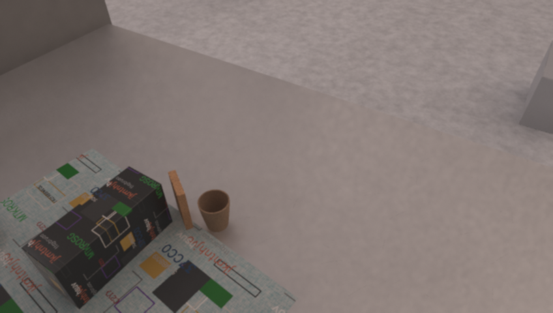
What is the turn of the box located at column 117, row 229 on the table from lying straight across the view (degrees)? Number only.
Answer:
56
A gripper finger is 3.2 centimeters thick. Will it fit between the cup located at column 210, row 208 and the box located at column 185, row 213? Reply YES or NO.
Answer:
NO
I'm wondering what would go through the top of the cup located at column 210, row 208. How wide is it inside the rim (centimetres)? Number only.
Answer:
5.5
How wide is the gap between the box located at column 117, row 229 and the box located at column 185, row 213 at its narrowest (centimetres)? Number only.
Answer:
1.9
